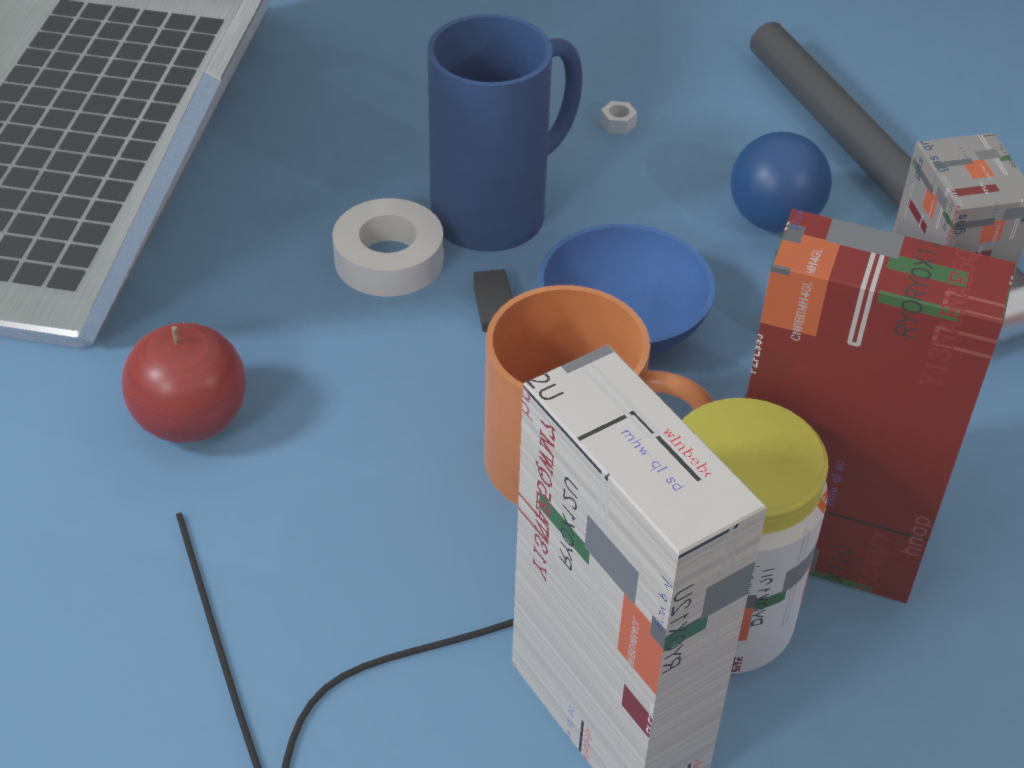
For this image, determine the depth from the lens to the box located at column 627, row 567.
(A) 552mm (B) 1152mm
A
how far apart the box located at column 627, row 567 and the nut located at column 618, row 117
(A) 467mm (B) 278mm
A
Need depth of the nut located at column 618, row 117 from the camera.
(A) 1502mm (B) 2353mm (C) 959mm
C
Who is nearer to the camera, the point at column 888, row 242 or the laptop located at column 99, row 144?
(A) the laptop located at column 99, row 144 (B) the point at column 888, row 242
B
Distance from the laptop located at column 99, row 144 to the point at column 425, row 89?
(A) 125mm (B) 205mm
B
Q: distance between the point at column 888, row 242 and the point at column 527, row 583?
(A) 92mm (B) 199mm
B
